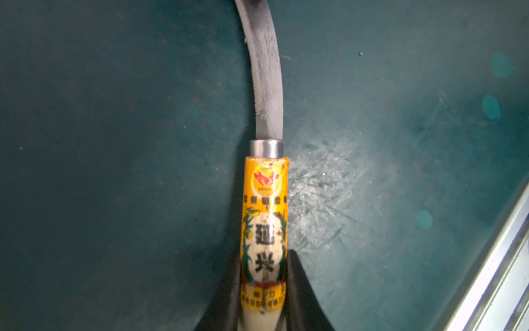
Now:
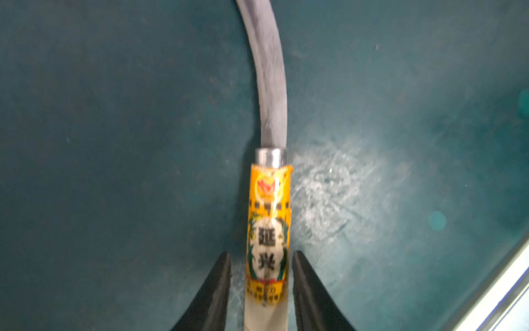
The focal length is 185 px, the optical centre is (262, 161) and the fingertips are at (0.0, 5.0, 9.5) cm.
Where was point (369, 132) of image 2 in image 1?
[358, 135]
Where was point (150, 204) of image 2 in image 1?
[126, 221]
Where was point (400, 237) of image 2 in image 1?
[392, 238]
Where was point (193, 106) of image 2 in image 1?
[178, 109]
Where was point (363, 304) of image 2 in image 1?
[362, 312]
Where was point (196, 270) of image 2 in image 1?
[183, 293]
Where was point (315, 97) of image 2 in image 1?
[306, 101]
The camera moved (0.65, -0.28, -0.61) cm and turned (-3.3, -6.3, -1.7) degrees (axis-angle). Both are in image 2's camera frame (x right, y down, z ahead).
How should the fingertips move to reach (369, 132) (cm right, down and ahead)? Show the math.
Same point in image 1: (358, 135)
Lens distortion: small
With the camera's turn undone = (358, 135) rotated by (3.3, 6.3, 1.7) degrees = (388, 125)
Parallax in x = 388 − 369 = 19 px
Pixels from centre = 388 − 262 = 126 px
Depth = (focal length × move right − pixels from centre × move ahead) ÷ parallax = (185 × 0.65 − 126 × (-0.61)) ÷ 19 = (120.25 − (-76.86)) ÷ 19 = 197.11 ÷ 19 = 10.4 cm
Right of the camera = (x − centre x) × depth ÷ focal length = (369 − 262) × 10.4 ÷ 185 = 6.0 cm
Down from the camera = (y − centre y) × depth ÷ focal length = (132 − 161) × 10.4 ÷ 185 = -1.6 cm
Offset = (right, down, depth) − fingertips = (6.0, -1.6, 10.4) − (0.0, 5.0, 9.5) = (6.0, -6.6, 0.9) cm
Between the fingers? no
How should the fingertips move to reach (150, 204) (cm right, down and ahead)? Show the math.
Same point in image 1: (126, 221)
Lens distortion: small
With the camera's turn undone = (126, 221) rotated by (3.3, 6.3, 1.7) degrees = (155, 202)
Parallax in x = 155 − 150 = 5 px, too small to triangulate
Depth ≈ 10.3 cm
Right of the camera = (x − centre x) × depth ÷ focal length = (150 − 262) × 10.3 ÷ 185 = -6.2 cm
Down from the camera = (y − centre y) × depth ÷ focal length = (204 − 161) × 10.3 ÷ 185 = 2.4 cm
Offset = (right, down, depth) − fingertips = (-6.2, 2.4, 10.3) − (0.0, 5.0, 9.5) = (-6.2, -2.6, 0.8) cm
Between the fingers? no
